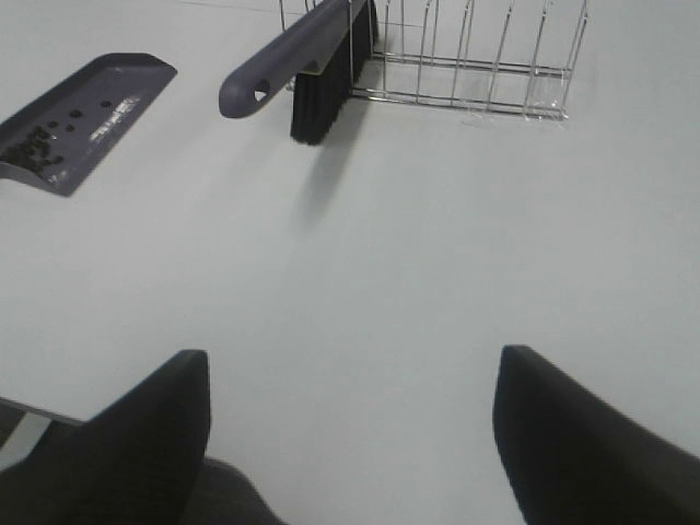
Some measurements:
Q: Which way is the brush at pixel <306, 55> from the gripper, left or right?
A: left
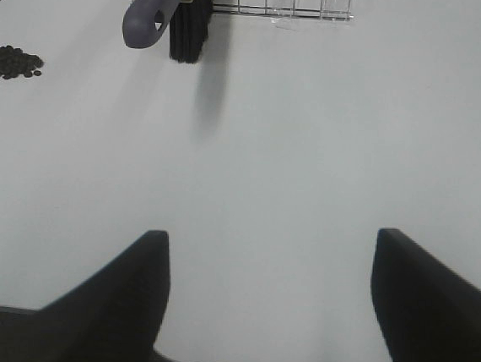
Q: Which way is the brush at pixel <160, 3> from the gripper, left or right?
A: left
